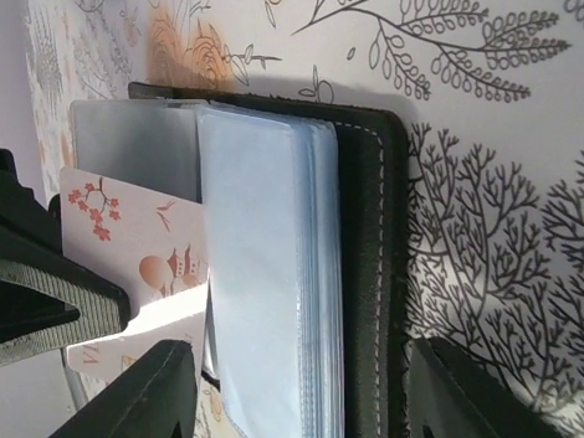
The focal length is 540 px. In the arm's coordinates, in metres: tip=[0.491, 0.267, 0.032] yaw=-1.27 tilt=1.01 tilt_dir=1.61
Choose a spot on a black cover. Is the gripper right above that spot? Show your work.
Black cover: pixel (370, 132)
Spot straight below the gripper: (372, 343)
Gap right in the image ≈ -0.001 m
Gap up in the image ≈ 0.041 m
Image right, in the arm's axes = (cos(yaw), sin(yaw)) = (cos(-1.27), sin(-1.27)) = (0.296, -0.955)
Image up, in the arm's axes = (-sin(yaw), cos(yaw)) = (0.955, 0.296)
Move = gap right * image right + gap up * image up = -0.001 * (0.296, -0.955) + 0.041 * (0.955, 0.296) = (0.039, 0.013) m
Goal = tip + move = (0.491, 0.267) + (0.039, 0.013) = (0.530, 0.280) m
Length of the move = sqrt(0.039^2 + 0.013^2) = 0.041 m
Lined up (within 0.02 m)? 0.041 >= 0.02, so no
